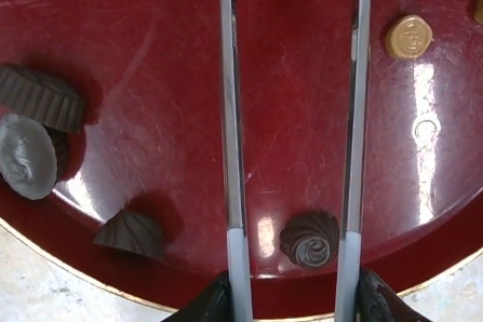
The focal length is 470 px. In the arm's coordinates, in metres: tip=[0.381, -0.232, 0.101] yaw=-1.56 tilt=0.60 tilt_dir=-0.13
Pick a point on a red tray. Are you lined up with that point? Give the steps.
Red tray: pixel (108, 23)
Where the gripper would land if it went straight down: (280, 216)
Error right in the picture ~ -0.071 m
Error up in the picture ~ 0.086 m
Picture right, in the arm's axes = (cos(yaw), sin(yaw)) = (cos(-1.56), sin(-1.56)) = (0.011, -1.000)
Picture up, in the arm's axes = (-sin(yaw), cos(yaw)) = (1.000, 0.011)
Move = error right * picture right + error up * picture up = -0.071 * (0.011, -1.000) + 0.086 * (1.000, 0.011) = (0.085, 0.072) m
Goal = tip + move = (0.381, -0.232) + (0.085, 0.072) = (0.466, -0.160) m
Length of the move = sqrt(0.085**2 + 0.072**2) = 0.111 m
Lined up (within 0.02 m)? 0.111 >= 0.02, so no
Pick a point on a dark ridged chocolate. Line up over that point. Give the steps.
Dark ridged chocolate: pixel (29, 91)
Where the gripper would land if it went straight down: (280, 216)
Error right in the picture ~ -0.096 m
Error up in the picture ~ 0.059 m
Picture right, in the arm's axes = (cos(yaw), sin(yaw)) = (cos(-1.56), sin(-1.56)) = (0.011, -1.000)
Picture up, in the arm's axes = (-sin(yaw), cos(yaw)) = (1.000, 0.011)
Move = error right * picture right + error up * picture up = -0.096 * (0.011, -1.000) + 0.059 * (1.000, 0.011) = (0.058, 0.097) m
Goal = tip + move = (0.381, -0.232) + (0.058, 0.097) = (0.439, -0.135) m
Length of the move = sqrt(0.058**2 + 0.097**2) = 0.113 m
Lined up before the move (within 0.02 m)? 0.113 >= 0.02, so no
